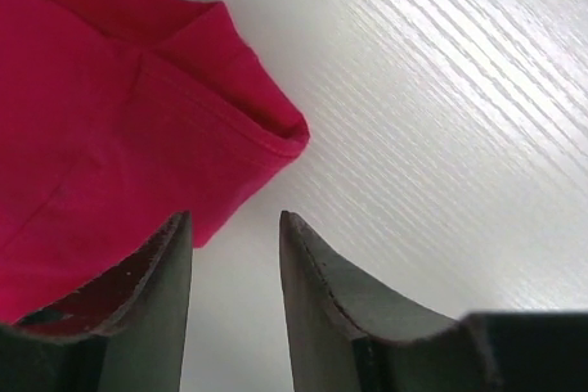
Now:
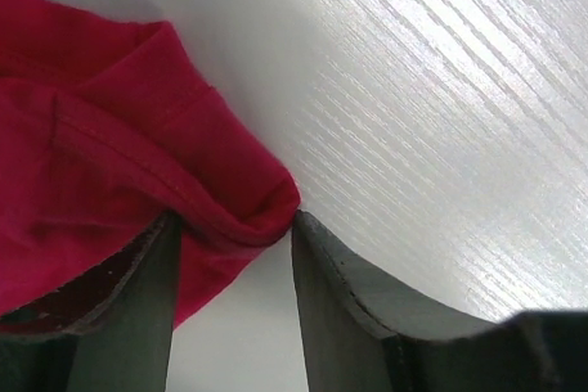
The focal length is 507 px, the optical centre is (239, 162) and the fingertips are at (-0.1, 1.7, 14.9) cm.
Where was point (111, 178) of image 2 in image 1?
[169, 114]
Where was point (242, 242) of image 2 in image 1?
[273, 152]
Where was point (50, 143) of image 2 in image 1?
[132, 88]
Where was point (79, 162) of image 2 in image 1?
[153, 103]
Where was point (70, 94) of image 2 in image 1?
[150, 52]
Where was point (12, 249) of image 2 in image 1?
[94, 167]
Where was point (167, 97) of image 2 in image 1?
[219, 54]
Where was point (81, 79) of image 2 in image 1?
[157, 40]
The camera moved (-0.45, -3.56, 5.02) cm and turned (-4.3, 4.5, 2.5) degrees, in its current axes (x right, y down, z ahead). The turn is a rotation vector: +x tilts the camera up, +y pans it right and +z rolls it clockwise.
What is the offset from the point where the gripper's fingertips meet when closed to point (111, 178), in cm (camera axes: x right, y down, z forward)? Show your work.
Same point in image 1: (169, 114)
Lens distortion: small
With the camera's turn undone = (169, 114) rotated by (4.3, -4.5, -2.5) degrees = (124, 78)
Shift in y = 78 - 178 = -100 px
Pixels from centre = 78 - 162 = -84 px
Depth = (focal length * move down - pixels from centre * move ahead) / shift = (507 * (-3.56) - (-84) * 5.02) / (-100) = (-1804.92 - (-421.68)) / (-100) = -1383.24 / (-100) = 13.8 cm
Right of the camera = (x - centre x) * depth / focal length = (111 - 239) * 13.8 / 507 = -3.5 cm
Down from the camera = (y - centre y) * depth / focal length = (178 - 162) * 13.8 / 507 = 0.4 cm
Offset = (right, down, depth) - fingertips = (-3.5, 0.4, 13.8) - (-0.1, 1.7, 14.9) = (-3.4, -1.3, -1.1) cm
Is that point where the fingertips would close? maybe
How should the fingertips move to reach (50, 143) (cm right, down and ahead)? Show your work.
Same point in image 1: (132, 88)
Lens distortion: small
With the camera's turn undone = (132, 88) rotated by (4.3, -4.5, -2.5) degrees = (84, 53)
Shift in y = 53 - 143 = -90 px
Pixels from centre = 53 - 162 = -109 px
Depth = (focal length * move down - pixels from centre * move ahead) / shift = (507 * (-3.56) - (-109) * 5.02) / (-90) = (-1804.92 - (-547.18)) / (-90) = -1257.74 / (-90) = 14.0 cm
Right of the camera = (x - centre x) * depth / focal length = (50 - 239) * 14.0 / 507 = -5.2 cm
Down from the camera = (y - centre y) * depth / focal length = (143 - 162) * 14.0 / 507 = -0.5 cm
Offset = (right, down, depth) - fingertips = (-5.2, -0.5, 14.0) - (-0.1, 1.7, 14.9) = (-5.1, -2.2, -0.9) cm
Is that point where the fingertips would close? no
